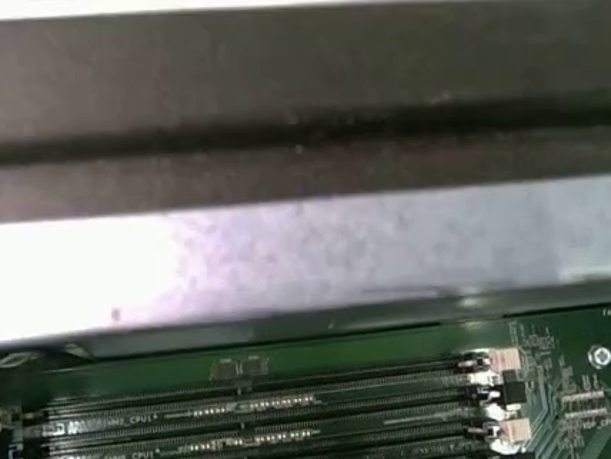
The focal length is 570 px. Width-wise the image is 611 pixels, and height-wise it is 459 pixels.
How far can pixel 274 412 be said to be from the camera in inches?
6.77

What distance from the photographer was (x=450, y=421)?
17.2 cm

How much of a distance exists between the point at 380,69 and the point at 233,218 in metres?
0.012

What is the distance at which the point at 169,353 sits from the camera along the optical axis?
176 millimetres

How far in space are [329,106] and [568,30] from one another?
0.016 metres

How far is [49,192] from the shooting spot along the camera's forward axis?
33 mm

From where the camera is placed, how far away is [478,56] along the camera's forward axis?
0.035m

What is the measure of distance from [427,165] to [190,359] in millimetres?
154

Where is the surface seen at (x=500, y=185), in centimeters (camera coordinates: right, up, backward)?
(1.2, 0.3, -3.5)

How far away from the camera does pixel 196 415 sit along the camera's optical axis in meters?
0.171

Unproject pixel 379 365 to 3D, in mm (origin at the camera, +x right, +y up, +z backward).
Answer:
(23, -43, -177)

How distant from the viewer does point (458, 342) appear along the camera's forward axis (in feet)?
0.590

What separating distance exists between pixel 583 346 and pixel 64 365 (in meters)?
0.169

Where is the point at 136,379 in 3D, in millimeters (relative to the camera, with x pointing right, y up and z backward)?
(-52, -46, -174)

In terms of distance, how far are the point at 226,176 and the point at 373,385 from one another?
15.3cm

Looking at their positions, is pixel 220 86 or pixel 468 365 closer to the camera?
pixel 220 86

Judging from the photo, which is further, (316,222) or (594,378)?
(594,378)

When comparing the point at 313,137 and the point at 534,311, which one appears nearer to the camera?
the point at 313,137

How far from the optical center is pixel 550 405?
0.583 ft

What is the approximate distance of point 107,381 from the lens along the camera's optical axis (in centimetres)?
17.3
